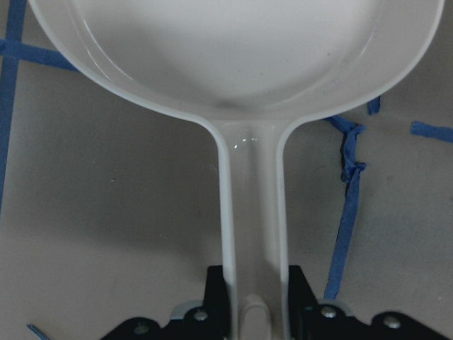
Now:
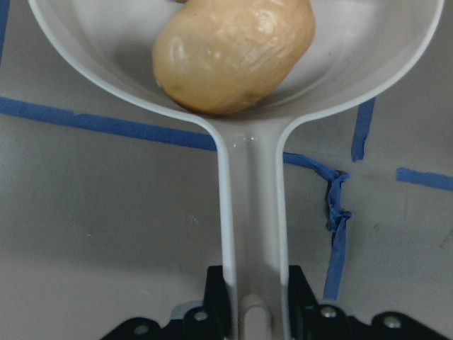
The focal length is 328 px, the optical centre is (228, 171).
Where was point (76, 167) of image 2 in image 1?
[100, 115]
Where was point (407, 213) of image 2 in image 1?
[419, 166]
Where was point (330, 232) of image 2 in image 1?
[344, 183]
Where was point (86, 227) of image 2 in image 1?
[110, 174]
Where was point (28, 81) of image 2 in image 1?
hidden
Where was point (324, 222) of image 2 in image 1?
[339, 172]
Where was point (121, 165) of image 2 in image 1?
[143, 114]
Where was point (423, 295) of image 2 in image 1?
[432, 246]
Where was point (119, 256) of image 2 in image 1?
[141, 202]
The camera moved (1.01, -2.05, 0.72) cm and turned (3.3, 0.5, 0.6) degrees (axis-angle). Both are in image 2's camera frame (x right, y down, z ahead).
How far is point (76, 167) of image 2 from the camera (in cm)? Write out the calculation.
Same point in image 1: (100, 115)
Lens distortion: small
Without the rotation = (100, 115) rotated by (-3.3, -0.5, -0.6) degrees = (97, 135)
Parallax in y = 135 − 167 = -32 px
Pixels from centre = 135 − 171 = -36 px
Depth = (focal length × move down − pixels from centre × move ahead) / parallax = (328 × (-2.05) − (-36) × 0.72) / (-32) = (-672.4 − (-25.92)) / (-32) = -646.48 / (-32) = 20.2 cm
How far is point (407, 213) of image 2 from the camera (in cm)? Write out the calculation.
Same point in image 1: (419, 166)
Lens distortion: small
Without the rotation = (419, 166) rotated by (-3.3, -0.5, -0.6) degrees = (415, 183)
Parallax in y = 183 − 213 = -30 px
Pixels from centre = 183 − 171 = 12 px
Depth = (focal length × move down − pixels from centre × move ahead) / parallax = (328 × (-2.05) − 12 × 0.72) / (-30) = (-672.4 − 8.64) / (-30) = -681.04 / (-30) = 22.7 cm
